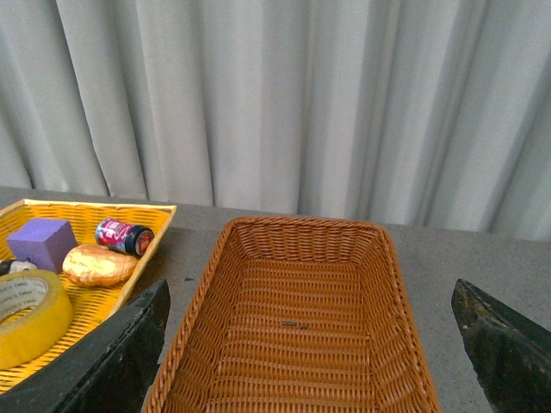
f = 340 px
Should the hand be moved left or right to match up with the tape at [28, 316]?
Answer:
left
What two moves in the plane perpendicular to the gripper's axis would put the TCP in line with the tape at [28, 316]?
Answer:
You'd move 11.3in left and 8.8in down.
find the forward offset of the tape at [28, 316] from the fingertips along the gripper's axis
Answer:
7.6in or so.
